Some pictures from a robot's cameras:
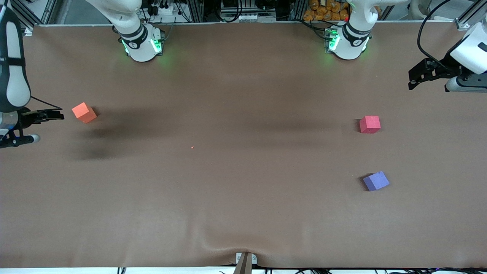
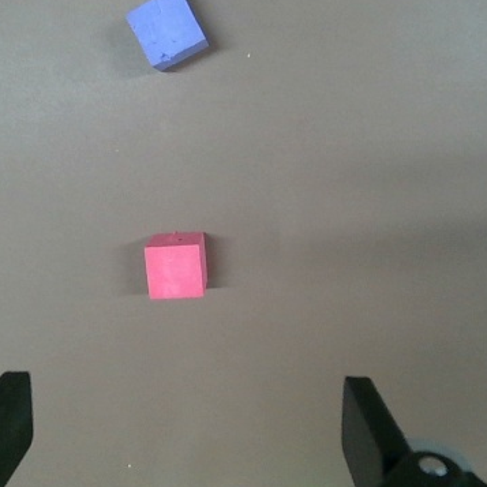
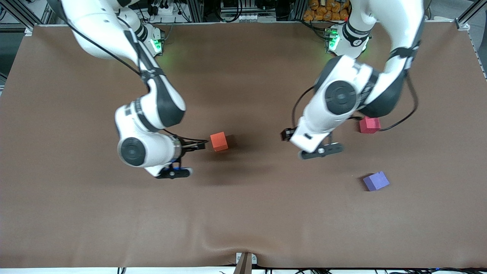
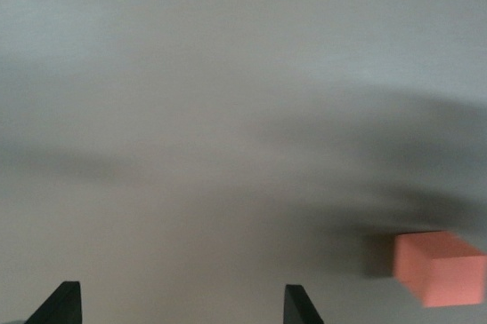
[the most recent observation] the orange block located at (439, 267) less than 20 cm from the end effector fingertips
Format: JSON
{"value": false}
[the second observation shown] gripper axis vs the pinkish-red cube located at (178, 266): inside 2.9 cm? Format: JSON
{"value": false}
